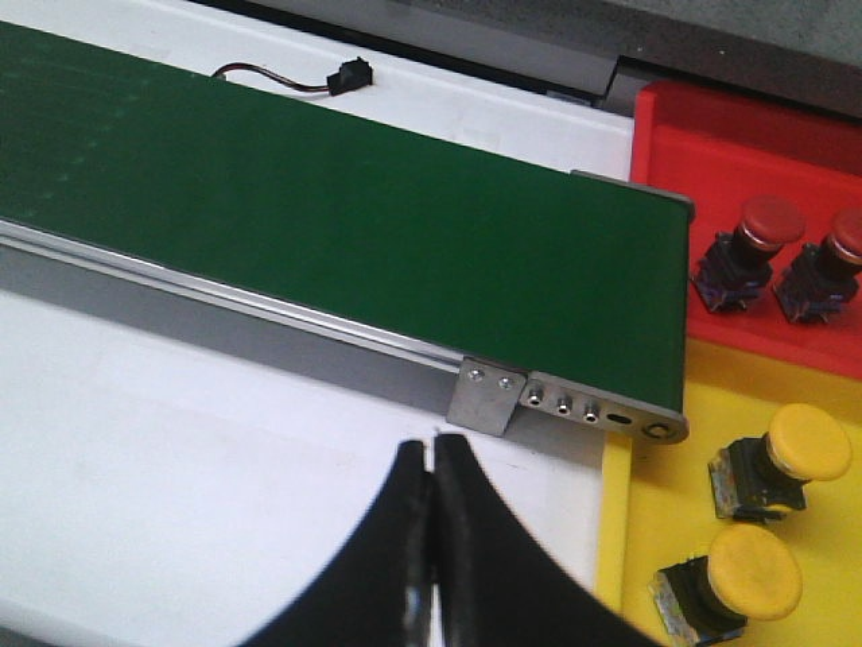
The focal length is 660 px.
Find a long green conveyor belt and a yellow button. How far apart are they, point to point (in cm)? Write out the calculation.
Long green conveyor belt: pixel (509, 263), depth ≈ 36.9 cm
Yellow button: pixel (810, 445), depth ≈ 31.2 cm
Offset in the image plane ≈ 16.1 cm
Depth offset = 36.9 - 31.2 = 5.7 cm
Distance = √(offset in the image plane² + depth offset²) = √(16.1² + 5.7²) = 17.1 cm
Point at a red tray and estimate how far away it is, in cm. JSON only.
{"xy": [722, 148], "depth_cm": 54.8}
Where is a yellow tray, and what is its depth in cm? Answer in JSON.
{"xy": [734, 387], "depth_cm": 41.2}
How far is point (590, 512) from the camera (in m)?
0.364
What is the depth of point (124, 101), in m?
0.410
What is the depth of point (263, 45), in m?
0.574
